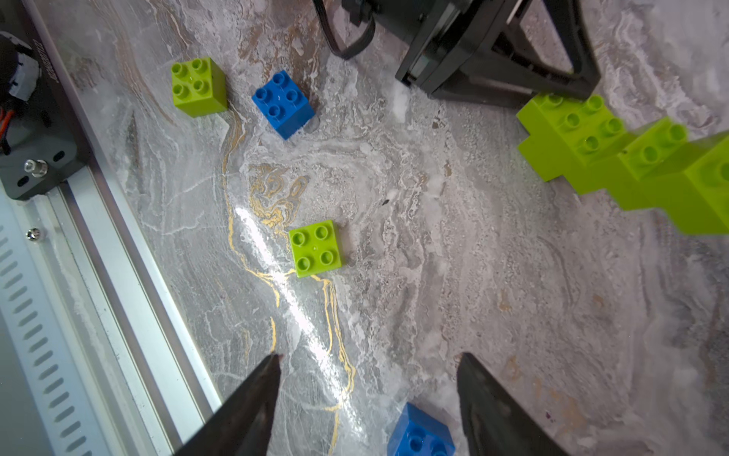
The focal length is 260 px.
Query: gripper cam: up or down to line up with the stepped lime green lego assembly seen at 654,170?
Result: up
Query: gripper cam: up or down to line up with the blue brick seen at 279,98?
Result: up
Query: gripper cam: up or down to line up with the green lego brick seen at 198,78?
Result: up
